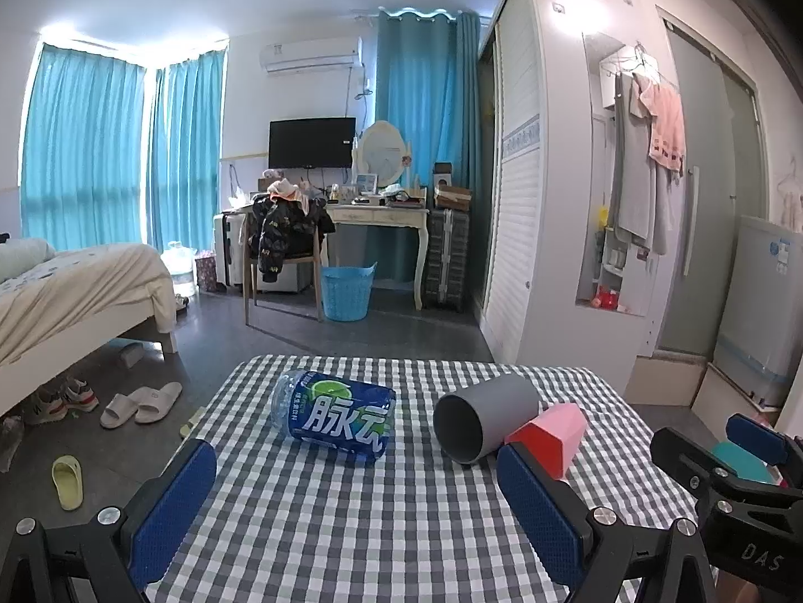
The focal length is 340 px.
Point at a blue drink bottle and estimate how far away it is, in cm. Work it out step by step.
Pixel: (337, 416)
Opposite edges: (274, 390), (391, 430)
Span in pixels = √((391 - 274)² + (430 - 390)²) = 124 px
True span ≈ 11.5 cm
Depth = focal length × true span / span in pixels = 340 × 11.5 / 124 = 31.5 cm
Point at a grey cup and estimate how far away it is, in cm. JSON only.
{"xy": [485, 419], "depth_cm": 28.5}
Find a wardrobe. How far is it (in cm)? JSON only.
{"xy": [524, 198], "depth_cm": 125.0}
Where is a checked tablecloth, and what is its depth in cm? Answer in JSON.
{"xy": [340, 533], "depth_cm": 23.8}
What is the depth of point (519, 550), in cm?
21.5
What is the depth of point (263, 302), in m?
2.446
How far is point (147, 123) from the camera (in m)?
2.579
